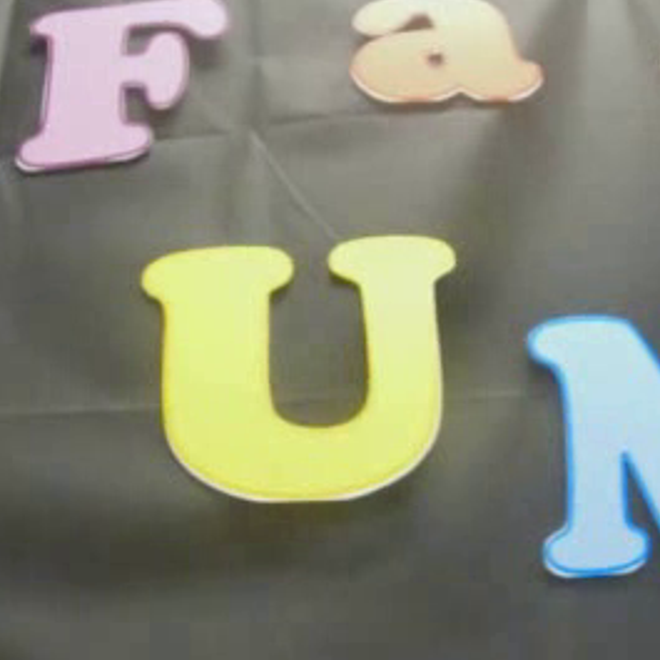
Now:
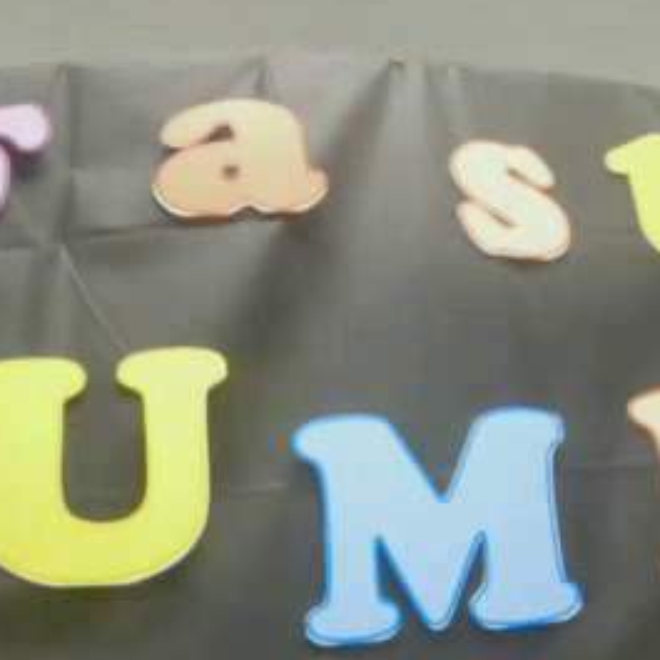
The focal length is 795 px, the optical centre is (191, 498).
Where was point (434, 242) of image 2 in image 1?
[659, 140]
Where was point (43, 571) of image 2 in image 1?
[248, 484]
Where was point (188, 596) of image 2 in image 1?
[411, 518]
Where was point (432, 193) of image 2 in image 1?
[649, 91]
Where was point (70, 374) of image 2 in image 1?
[276, 263]
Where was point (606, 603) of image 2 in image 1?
out of view
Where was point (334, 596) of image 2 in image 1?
[577, 520]
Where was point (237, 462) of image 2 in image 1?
[468, 363]
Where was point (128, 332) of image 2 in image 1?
[337, 220]
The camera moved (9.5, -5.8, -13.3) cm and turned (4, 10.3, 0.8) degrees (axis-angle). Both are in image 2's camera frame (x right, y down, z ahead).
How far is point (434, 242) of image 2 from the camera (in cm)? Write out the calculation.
Same point in image 1: (659, 140)
Lens distortion: too large to triangulate
Estimated depth ≈ 111.7 cm
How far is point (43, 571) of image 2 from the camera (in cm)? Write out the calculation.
Same point in image 1: (248, 484)
Lens distortion: too large to triangulate
Estimated depth ≈ 97.5 cm
